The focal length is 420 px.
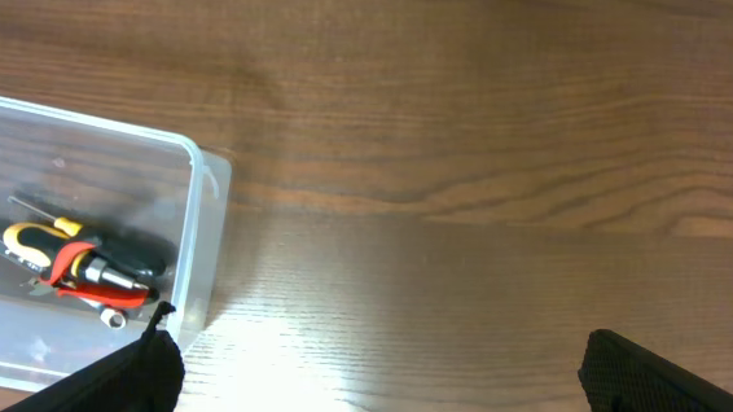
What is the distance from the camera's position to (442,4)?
358mm

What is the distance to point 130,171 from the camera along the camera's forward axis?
0.37 metres

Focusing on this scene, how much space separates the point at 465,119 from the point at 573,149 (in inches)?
3.87

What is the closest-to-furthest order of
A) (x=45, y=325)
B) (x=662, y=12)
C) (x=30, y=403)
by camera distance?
(x=30, y=403) < (x=662, y=12) < (x=45, y=325)

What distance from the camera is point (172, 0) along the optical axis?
1.194 feet

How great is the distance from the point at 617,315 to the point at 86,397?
41.3cm

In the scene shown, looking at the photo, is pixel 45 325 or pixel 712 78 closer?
pixel 712 78

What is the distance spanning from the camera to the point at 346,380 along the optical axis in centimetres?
38.0

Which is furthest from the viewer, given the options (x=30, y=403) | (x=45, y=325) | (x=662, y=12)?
(x=45, y=325)

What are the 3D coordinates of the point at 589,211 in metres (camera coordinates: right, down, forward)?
(0.198, 0.005, 0.365)

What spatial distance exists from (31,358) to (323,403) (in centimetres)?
26.7

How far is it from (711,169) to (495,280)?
0.21 metres

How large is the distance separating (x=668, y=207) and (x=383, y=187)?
0.835 ft

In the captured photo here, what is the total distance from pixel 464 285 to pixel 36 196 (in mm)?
387

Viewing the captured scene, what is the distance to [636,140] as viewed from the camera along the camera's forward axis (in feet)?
1.18

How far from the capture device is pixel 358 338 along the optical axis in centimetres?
37.7

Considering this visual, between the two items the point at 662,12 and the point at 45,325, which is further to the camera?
the point at 45,325

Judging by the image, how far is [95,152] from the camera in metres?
0.37

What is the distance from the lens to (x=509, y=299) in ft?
1.22

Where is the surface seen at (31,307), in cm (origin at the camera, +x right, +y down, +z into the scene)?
(-30.1, 9.2, 38.2)

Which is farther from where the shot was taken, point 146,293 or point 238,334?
point 238,334

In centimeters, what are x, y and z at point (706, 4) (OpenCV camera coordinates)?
(29.3, -17.3, 35.2)

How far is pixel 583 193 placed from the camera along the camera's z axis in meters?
0.36
